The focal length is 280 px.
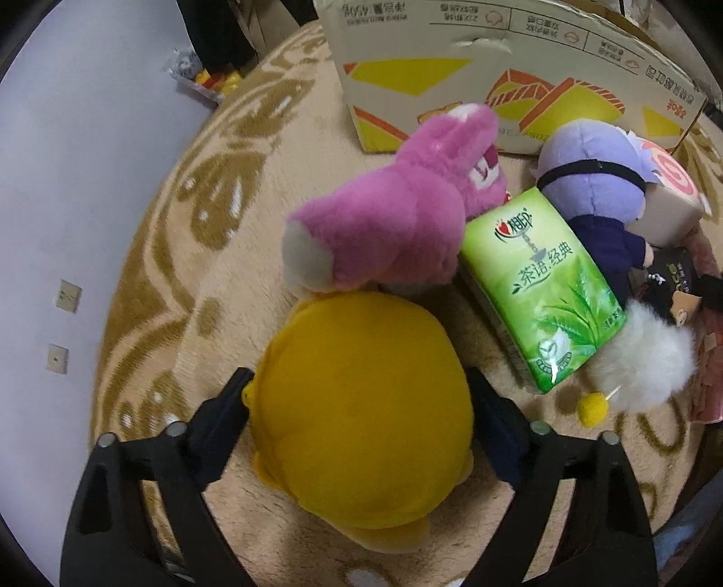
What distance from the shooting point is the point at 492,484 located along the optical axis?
9.2 cm

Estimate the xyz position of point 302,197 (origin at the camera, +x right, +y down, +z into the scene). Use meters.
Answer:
(-0.034, -0.059, 0.161)

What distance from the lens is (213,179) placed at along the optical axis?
0.661ft

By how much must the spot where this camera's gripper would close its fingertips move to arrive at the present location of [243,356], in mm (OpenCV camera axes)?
(-59, -3, 3)

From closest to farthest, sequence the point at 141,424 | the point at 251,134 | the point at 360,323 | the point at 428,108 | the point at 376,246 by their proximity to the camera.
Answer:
the point at 376,246 < the point at 360,323 < the point at 428,108 < the point at 141,424 < the point at 251,134

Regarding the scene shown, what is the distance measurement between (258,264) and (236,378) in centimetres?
7.5

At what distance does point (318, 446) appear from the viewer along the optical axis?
76 millimetres

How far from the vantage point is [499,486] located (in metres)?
0.091

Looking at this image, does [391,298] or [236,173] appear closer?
[391,298]

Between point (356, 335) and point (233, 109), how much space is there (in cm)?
31.1

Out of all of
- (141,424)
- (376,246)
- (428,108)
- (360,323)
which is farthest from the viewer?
(141,424)

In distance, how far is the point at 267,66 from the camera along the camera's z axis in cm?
28.5

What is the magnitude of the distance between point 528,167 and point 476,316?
0.356ft

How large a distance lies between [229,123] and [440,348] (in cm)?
29.6

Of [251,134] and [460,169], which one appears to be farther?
[251,134]

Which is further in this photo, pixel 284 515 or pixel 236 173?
pixel 236 173

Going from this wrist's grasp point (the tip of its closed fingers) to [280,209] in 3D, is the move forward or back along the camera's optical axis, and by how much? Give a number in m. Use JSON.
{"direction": "forward", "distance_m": 0.032}

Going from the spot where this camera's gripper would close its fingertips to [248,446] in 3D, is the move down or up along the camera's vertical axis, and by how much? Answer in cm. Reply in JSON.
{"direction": "down", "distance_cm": 4.2}

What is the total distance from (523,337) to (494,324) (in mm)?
19

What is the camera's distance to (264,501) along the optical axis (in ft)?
0.353

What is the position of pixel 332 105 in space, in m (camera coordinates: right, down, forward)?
(-0.020, -0.153, 0.188)

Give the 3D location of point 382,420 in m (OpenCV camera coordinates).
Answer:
(0.007, 0.037, 0.075)

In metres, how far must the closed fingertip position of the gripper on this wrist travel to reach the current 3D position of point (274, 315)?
0.049

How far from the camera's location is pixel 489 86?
98 mm

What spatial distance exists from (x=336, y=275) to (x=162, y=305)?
0.180 metres

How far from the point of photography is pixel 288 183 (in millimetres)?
169

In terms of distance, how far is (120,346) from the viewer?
0.173 meters
